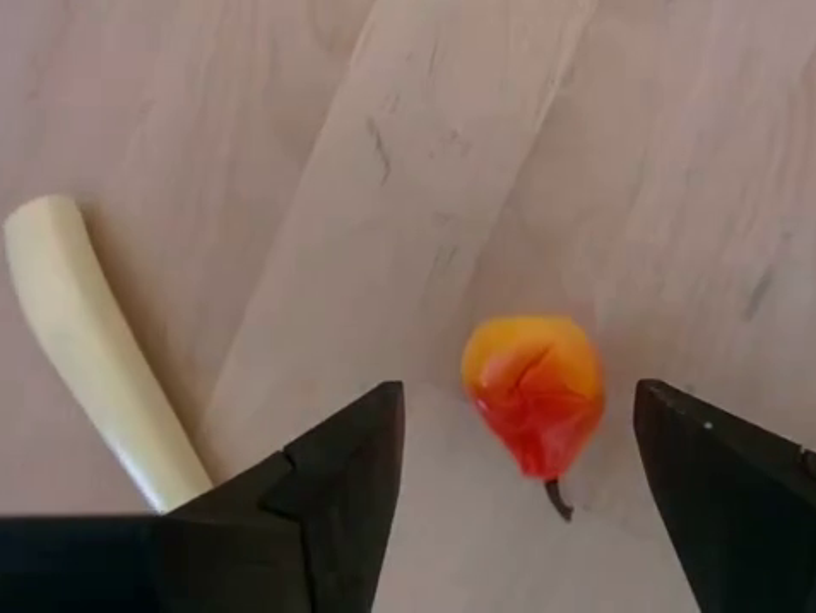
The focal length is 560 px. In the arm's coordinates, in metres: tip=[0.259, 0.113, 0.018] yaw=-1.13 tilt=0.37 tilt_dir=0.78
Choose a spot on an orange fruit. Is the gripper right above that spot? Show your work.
Orange fruit: pixel (534, 389)
Spot straight below the gripper: (518, 404)
Error right in the picture: about 0.004 m
Error up in the picture: about 0.004 m
Picture right, in the arm's axes = (cos(yaw), sin(yaw)) = (cos(-1.13), sin(-1.13)) = (0.427, -0.904)
Picture up, in the arm's axes = (-sin(yaw), cos(yaw)) = (0.904, 0.427)
Move = error right * picture right + error up * picture up = 0.004 * (0.427, -0.904) + 0.004 * (0.904, 0.427) = (0.005, -0.002) m
New position = tip + move = (0.259, 0.113) + (0.005, -0.002) = (0.264, 0.111) m
Length of the move = sqrt(0.005^2 + (-0.002)^2) = 0.005 m
Lined up (within 0.02 m)? 0.005 < 0.02, so yes
